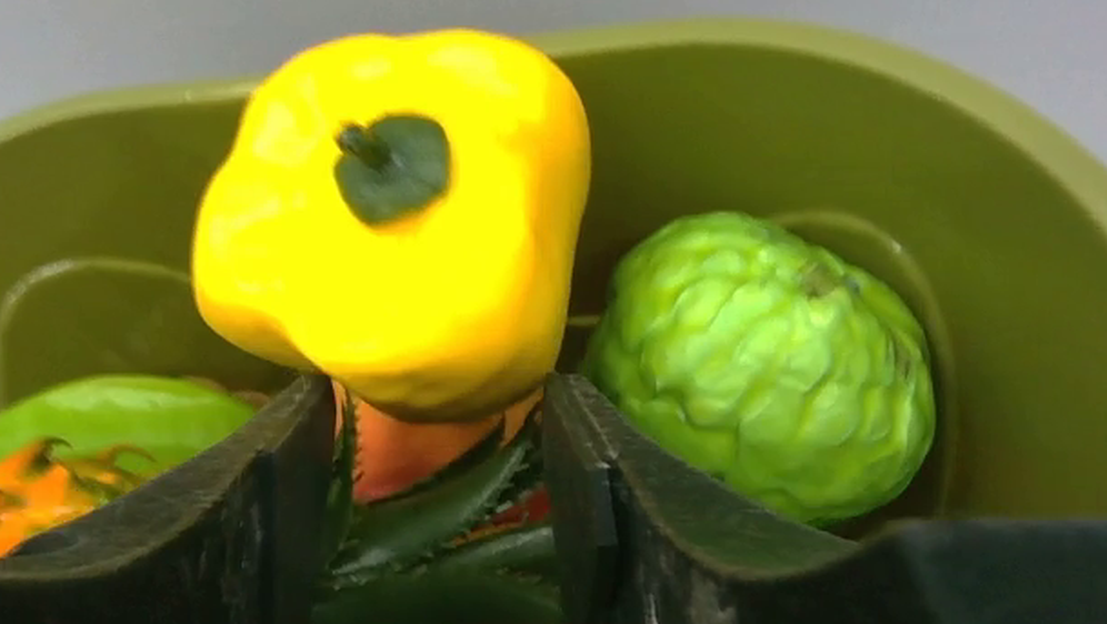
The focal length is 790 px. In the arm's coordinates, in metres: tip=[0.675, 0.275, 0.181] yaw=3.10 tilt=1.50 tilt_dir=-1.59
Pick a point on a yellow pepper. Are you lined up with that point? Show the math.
Yellow pepper: at (398, 191)
Where the gripper would land if lowered vertically: (440, 390)
Error right in the image ≈ 0.004 m
Error up in the image ≈ 0.011 m
Image right, in the arm's axes = (cos(yaw), sin(yaw)) = (cos(3.10), sin(3.10)) = (-0.999, 0.042)
Image up, in the arm's axes = (-sin(yaw), cos(yaw)) = (-0.042, -0.999)
Move = error right × image right + error up × image up = 0.004 × (-0.999, 0.042) + 0.011 × (-0.042, -0.999) = (-0.004, -0.011) m
Goal = tip + move = (0.675, 0.275) + (-0.004, -0.011) = (0.671, 0.264) m
Distance to move = √((-0.004)² + (-0.011)²) = 0.012 m
Lined up (within 0.02 m)? 0.012 < 0.02, so yes
